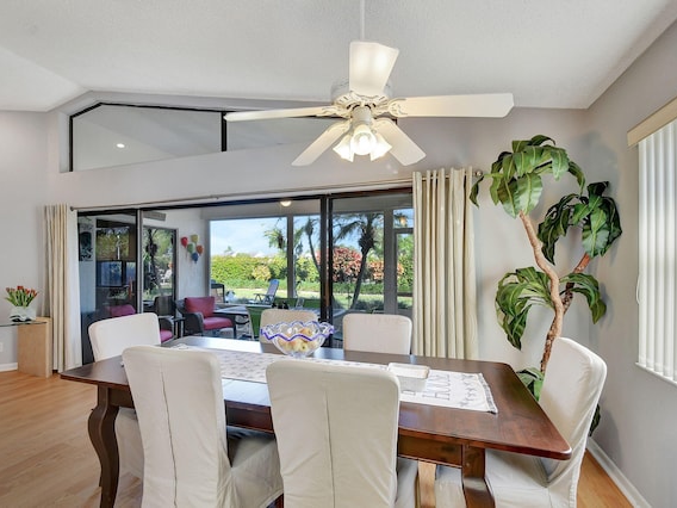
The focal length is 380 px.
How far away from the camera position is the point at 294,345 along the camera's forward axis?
200 centimetres

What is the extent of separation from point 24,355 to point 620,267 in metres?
5.98

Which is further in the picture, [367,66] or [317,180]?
[317,180]

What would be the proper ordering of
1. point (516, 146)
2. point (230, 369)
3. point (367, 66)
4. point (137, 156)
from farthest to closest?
point (137, 156) > point (516, 146) > point (230, 369) > point (367, 66)

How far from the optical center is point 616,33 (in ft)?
6.45

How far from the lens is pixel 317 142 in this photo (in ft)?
6.79

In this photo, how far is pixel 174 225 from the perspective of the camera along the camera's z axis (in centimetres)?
522

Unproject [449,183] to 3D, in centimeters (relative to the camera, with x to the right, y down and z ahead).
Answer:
(87, -56, 302)

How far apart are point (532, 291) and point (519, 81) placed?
1.39m

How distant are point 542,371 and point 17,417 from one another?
4244 mm

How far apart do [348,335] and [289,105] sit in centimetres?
224

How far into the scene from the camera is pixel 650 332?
2102 millimetres

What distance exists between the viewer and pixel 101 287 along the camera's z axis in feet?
15.5

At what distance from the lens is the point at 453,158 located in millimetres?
3128

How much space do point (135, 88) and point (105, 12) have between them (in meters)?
1.65

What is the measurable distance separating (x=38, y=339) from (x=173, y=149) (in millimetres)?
2783

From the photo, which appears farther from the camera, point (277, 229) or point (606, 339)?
point (277, 229)

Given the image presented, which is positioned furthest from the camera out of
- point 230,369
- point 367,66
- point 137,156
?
point 137,156

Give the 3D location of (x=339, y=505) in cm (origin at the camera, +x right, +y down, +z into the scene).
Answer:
(0, 91, 137)

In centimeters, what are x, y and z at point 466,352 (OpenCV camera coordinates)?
(98, 76, 295)

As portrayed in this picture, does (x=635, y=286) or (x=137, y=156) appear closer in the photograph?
(x=635, y=286)

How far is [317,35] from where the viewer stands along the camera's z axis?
222 centimetres

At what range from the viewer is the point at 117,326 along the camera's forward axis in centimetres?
237
